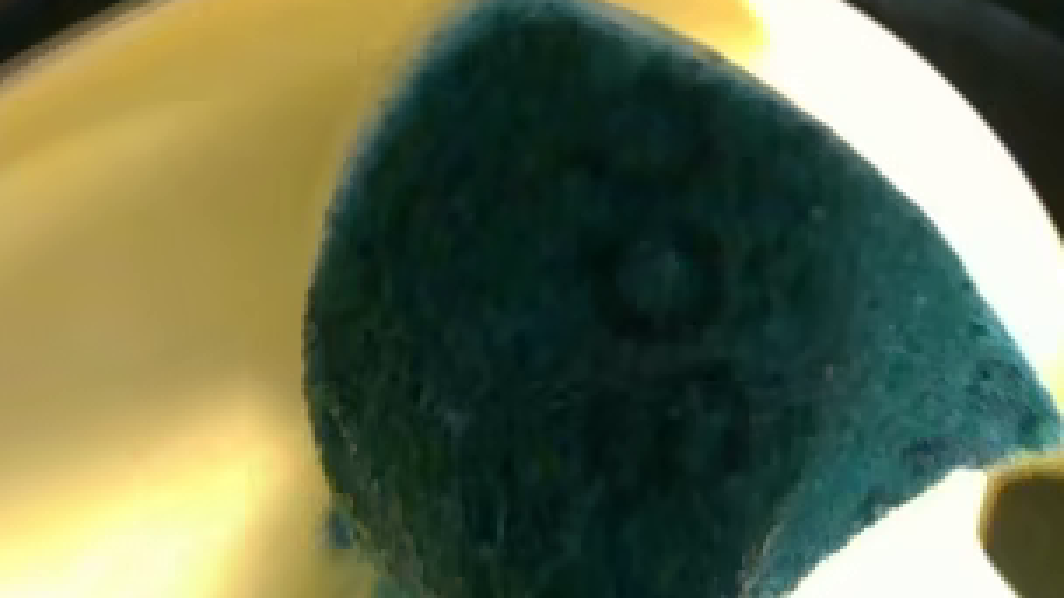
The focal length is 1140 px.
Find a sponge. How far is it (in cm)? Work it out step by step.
Location: (663, 354)
Edges: (386, 570), (845, 144)
Apparent size = sqrt((845 - 386)^2 + (570 - 144)^2) = 626 px
True size ≈ 4.5 cm
Distance from the camera = focal length * true size / apparent size = 1140 * 4.5 / 626 = 8.2 cm
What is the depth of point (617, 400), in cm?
7.4
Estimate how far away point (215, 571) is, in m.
0.112
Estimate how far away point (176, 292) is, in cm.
10.9
